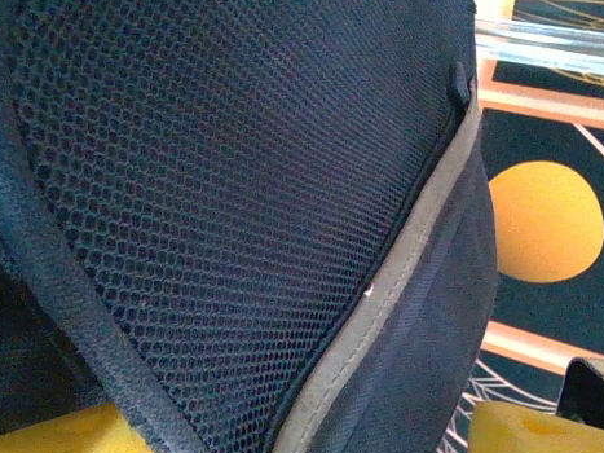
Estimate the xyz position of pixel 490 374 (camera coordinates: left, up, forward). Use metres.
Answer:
(-0.268, -0.210, 0.721)

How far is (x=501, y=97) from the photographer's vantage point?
78.1cm

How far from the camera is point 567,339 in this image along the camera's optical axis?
2.304 ft

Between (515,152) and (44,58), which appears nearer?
(44,58)

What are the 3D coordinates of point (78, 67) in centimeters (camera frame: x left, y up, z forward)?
(2.9, 2.0, 6.6)

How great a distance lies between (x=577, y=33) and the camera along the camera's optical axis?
73.2 cm

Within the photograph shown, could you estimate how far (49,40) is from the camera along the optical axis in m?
0.063

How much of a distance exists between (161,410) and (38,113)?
44 millimetres

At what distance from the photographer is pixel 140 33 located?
0.237 feet

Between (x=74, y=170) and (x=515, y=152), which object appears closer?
(x=74, y=170)

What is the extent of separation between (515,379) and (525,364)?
26 millimetres

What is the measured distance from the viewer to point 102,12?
68 millimetres

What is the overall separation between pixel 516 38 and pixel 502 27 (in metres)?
0.026

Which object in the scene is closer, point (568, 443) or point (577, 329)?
point (568, 443)

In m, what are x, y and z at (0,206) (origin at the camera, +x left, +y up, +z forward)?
(0.037, 0.002, 0.062)

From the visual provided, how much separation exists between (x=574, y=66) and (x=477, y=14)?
0.525 feet

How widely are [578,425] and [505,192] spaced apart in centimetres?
73.2

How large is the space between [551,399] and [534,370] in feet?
0.138

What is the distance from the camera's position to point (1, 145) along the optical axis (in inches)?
2.33

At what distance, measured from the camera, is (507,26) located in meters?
0.759

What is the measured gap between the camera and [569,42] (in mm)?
742
